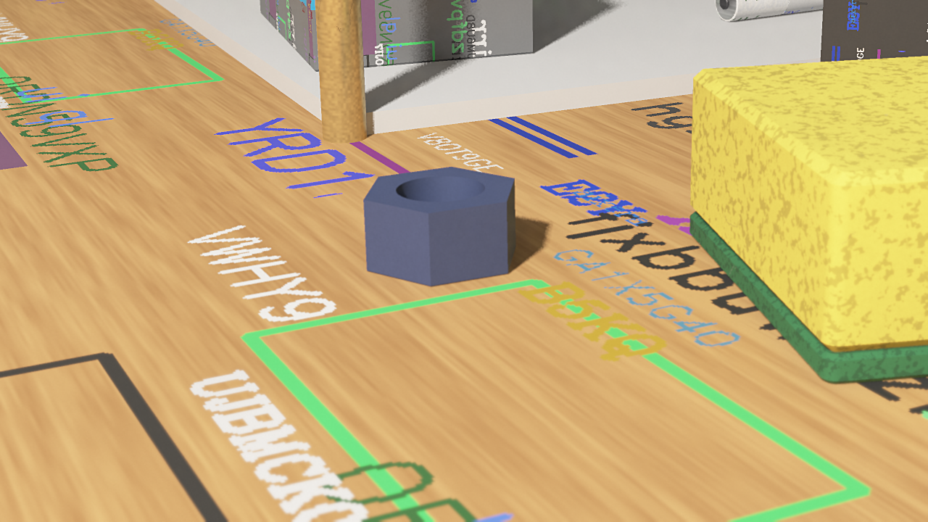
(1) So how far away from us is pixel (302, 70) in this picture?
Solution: 52.5 cm.
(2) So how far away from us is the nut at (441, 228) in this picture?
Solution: 33.8 cm.
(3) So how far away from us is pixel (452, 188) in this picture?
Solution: 36.3 cm.
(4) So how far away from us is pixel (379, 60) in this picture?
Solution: 52.7 cm.
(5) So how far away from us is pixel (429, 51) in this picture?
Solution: 53.1 cm.
